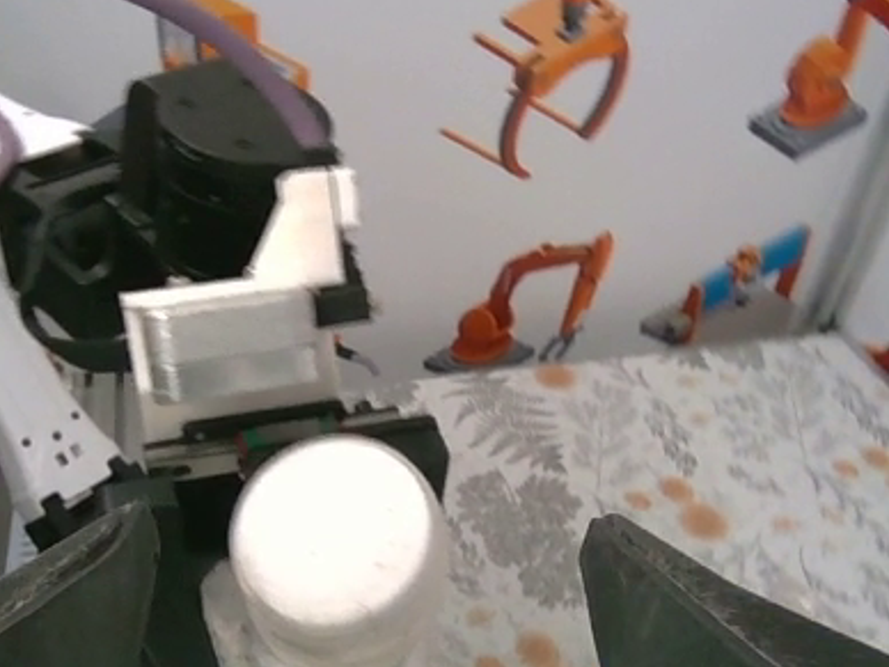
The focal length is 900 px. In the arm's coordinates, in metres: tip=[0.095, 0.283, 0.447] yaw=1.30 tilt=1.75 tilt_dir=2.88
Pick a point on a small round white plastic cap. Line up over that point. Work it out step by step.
Small round white plastic cap: pixel (337, 532)
Going straight down, the gripper lands at: (363, 587)
Error right in the image ≈ -0.005 m
Error up in the image ≈ 0.010 m
Image right, in the arm's axes = (cos(yaw), sin(yaw)) = (cos(1.30), sin(1.30)) = (0.267, 0.964)
Image up, in the arm's axes = (-sin(yaw), cos(yaw)) = (-0.964, 0.267)
Move = error right × image right + error up × image up = -0.005 × (0.267, 0.964) + 0.010 × (-0.964, 0.267) = (-0.011, -0.002) m
New position = tip + move = (0.095, 0.283) + (-0.011, -0.002) = (0.084, 0.281) m
Distance to move = √((-0.011)² + (-0.002)²) = 0.011 m
Lined up before the move (within 0.02 m)? 0.011 < 0.02, so yes
